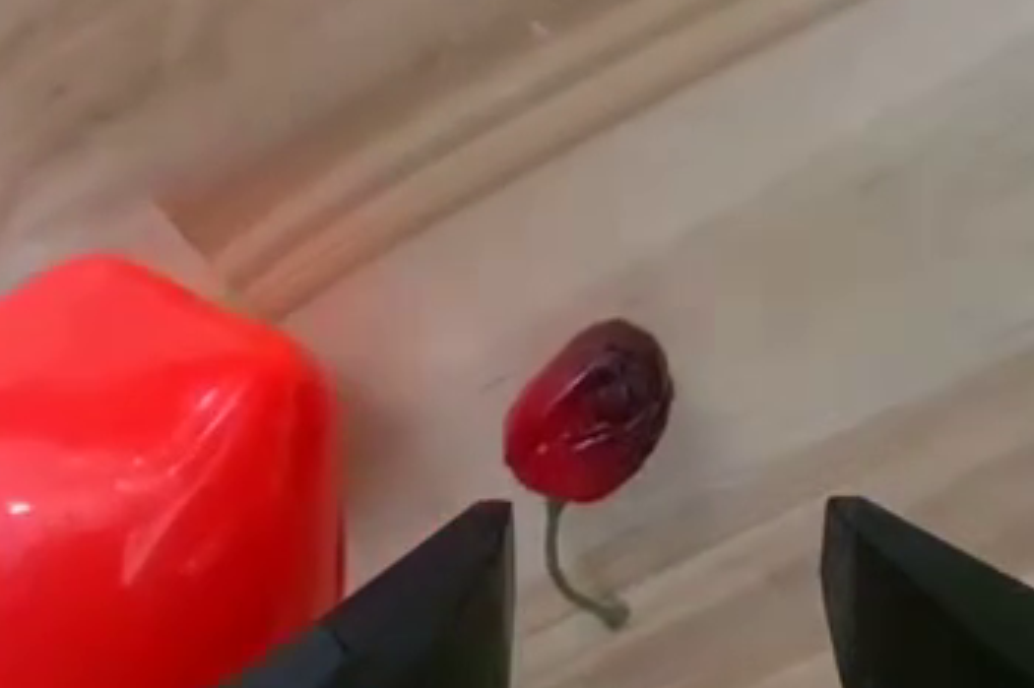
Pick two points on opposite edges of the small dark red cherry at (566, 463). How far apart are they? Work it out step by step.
Actual size ≈ 1.6 cm
Edge pixels: (503, 451), (631, 477)
Size in the image = sqrt((631 - 503)^2 + (477 - 451)^2) = 131 px
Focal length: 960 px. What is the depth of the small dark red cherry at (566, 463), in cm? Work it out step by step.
Depth = focal length * actual size / size in the image = 960 * 1.6 / 131 = 11.7 cm
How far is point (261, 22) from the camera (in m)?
0.11
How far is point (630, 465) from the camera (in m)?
0.12
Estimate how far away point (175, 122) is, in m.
0.12
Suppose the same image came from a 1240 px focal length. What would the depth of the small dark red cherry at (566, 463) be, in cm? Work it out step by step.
Depth = focal length * actual size / size in the image = 1240 * 1.6 / 131 = 15.1 cm
